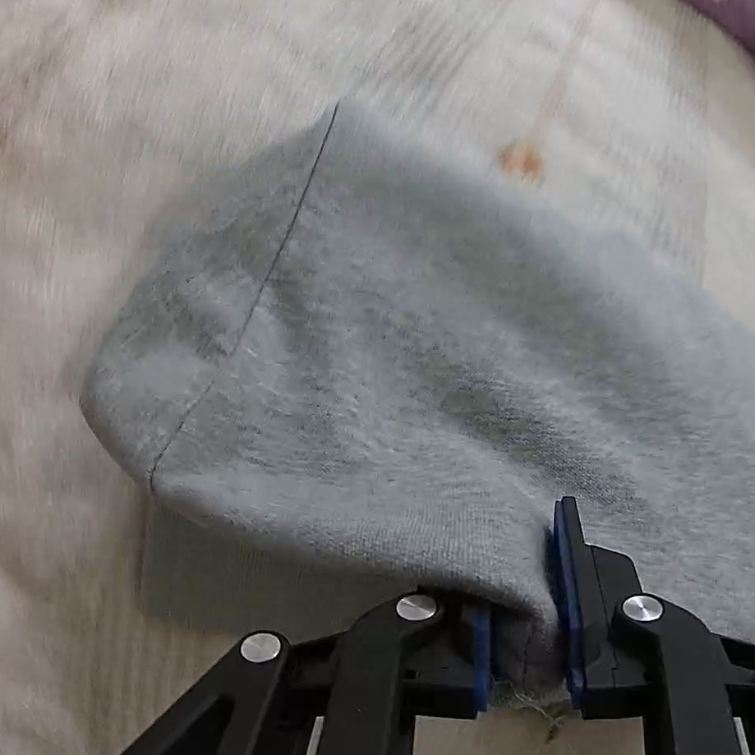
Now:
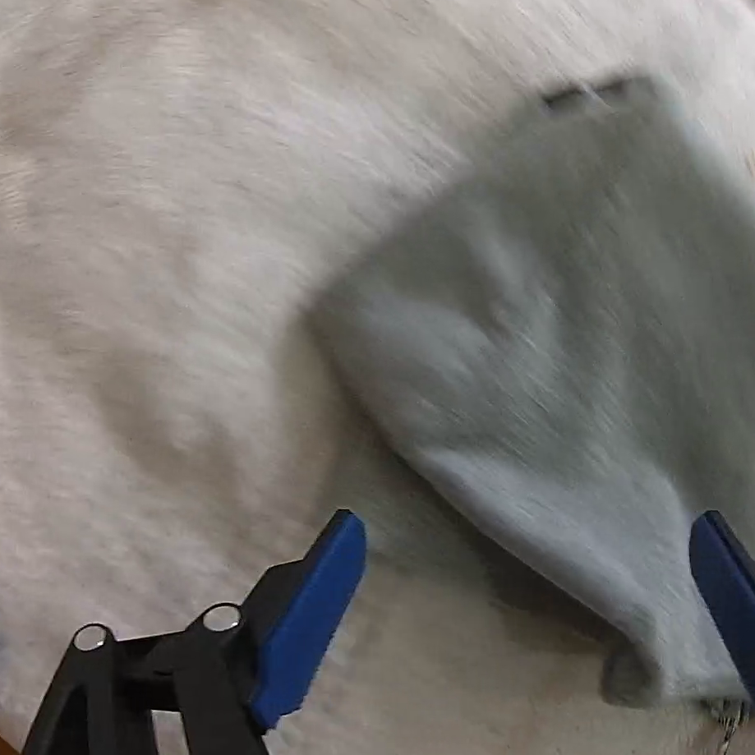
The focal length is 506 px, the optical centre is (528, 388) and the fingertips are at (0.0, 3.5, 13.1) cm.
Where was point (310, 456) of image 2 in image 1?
[125, 553]
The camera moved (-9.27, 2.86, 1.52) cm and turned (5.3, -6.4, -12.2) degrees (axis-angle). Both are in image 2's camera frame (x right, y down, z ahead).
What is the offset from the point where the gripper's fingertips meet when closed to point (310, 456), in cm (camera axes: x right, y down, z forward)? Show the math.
Same point in image 1: (125, 553)
Lens distortion: too large to triangulate
Estimated depth ≈ 14.0 cm
Right of the camera ≈ -6.5 cm
Down from the camera ≈ 2.0 cm
Offset = (right, down, depth) - fingertips = (-6.5, 2.0, 14.0) - (0.0, 3.5, 13.1) = (-6.5, -1.5, 0.9) cm
Is that point where the fingertips would close? no
